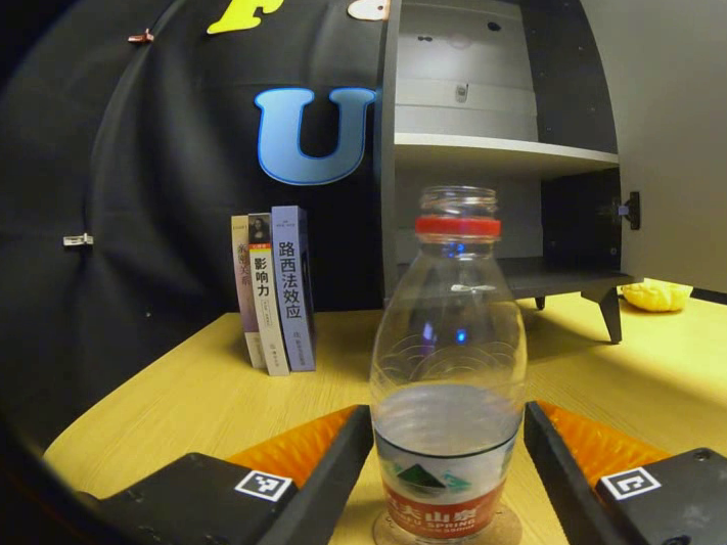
The spot at x=687, y=133 lies at roughly 20.4 cm from the camera.
The direct distance between the spot at x=657, y=456 and the spot at x=544, y=179 works out to 60.7 cm.
The spot at x=657, y=456 sits 6.1 cm from the camera.
The distance between the lens and the spot at x=544, y=179 is 53.6 cm.
The range from the camera to the spot at x=632, y=330 is 42.6 cm.
Measured from the camera, the spot at x=618, y=107 is 31.4 cm away.
